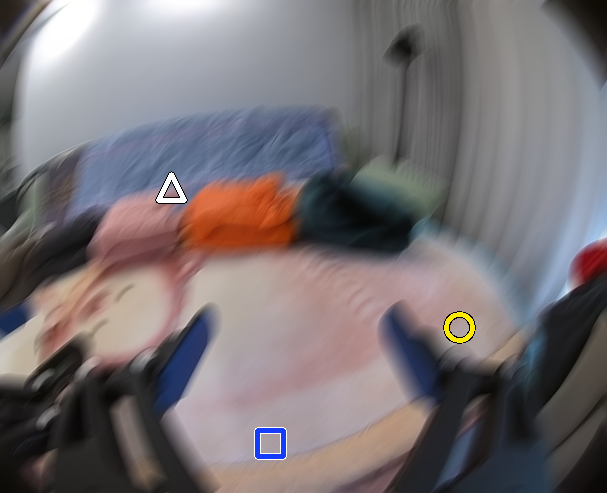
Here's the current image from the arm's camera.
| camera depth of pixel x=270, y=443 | 14.1 cm. |
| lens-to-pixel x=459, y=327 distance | 22.6 cm. |
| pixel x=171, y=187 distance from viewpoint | 97.1 cm. |
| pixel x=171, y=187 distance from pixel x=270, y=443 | 112.7 cm. |
